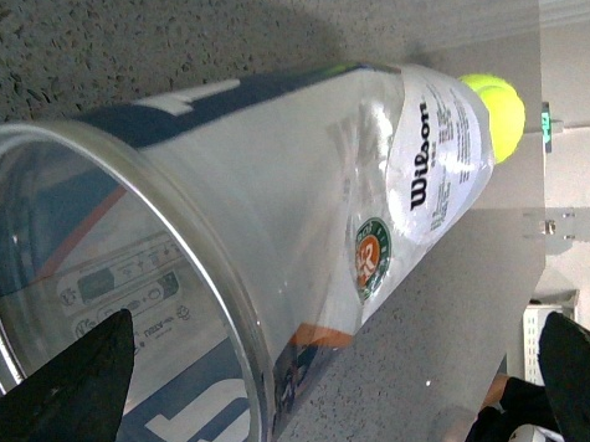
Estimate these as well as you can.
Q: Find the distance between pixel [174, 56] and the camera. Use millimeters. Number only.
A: 155
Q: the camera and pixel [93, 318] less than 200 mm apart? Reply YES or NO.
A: YES
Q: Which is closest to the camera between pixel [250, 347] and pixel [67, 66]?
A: pixel [250, 347]
